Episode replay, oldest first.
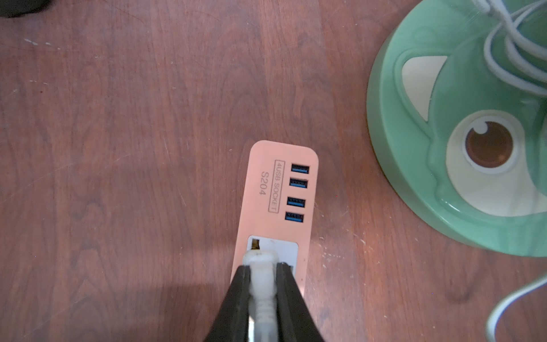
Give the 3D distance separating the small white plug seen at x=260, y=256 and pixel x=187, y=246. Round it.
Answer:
The small white plug seen at x=260, y=256 and pixel x=187, y=246 are 0.10 meters apart.
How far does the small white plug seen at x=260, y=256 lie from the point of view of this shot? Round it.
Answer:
The estimated depth of the small white plug seen at x=260, y=256 from the camera is 0.09 meters.
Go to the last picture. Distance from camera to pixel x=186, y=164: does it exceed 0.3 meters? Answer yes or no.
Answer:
no
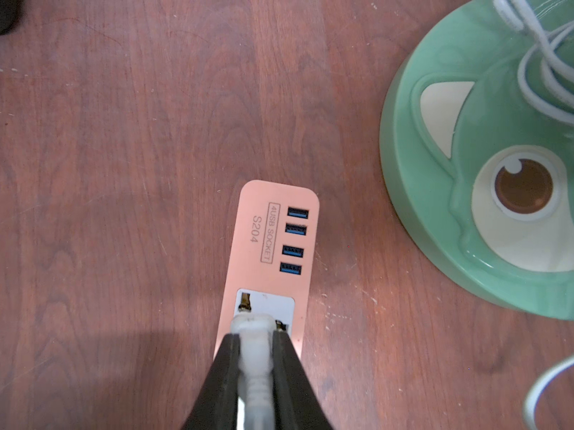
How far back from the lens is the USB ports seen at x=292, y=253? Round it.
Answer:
The camera sees the USB ports seen at x=292, y=253 at a depth of 0.18 meters.
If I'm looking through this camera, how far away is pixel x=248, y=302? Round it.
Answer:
In camera coordinates, pixel x=248, y=302 has a depth of 0.17 meters.
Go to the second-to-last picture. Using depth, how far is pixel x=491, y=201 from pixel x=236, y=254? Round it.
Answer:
As the crow flies, pixel x=491, y=201 to pixel x=236, y=254 is 0.20 meters.
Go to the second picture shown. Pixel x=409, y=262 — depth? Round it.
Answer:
Seen from the camera, pixel x=409, y=262 lies at a depth of 0.19 meters.
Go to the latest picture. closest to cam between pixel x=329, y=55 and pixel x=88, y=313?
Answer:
Depth-wise, of pixel x=329, y=55 and pixel x=88, y=313, the nearer is pixel x=88, y=313.
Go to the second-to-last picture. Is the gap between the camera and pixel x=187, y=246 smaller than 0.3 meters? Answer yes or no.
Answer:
yes
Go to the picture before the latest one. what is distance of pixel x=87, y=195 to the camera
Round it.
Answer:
The distance between the lens and pixel x=87, y=195 is 0.16 meters.
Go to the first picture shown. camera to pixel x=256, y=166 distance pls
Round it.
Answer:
Pixel x=256, y=166 sits 0.17 meters from the camera.
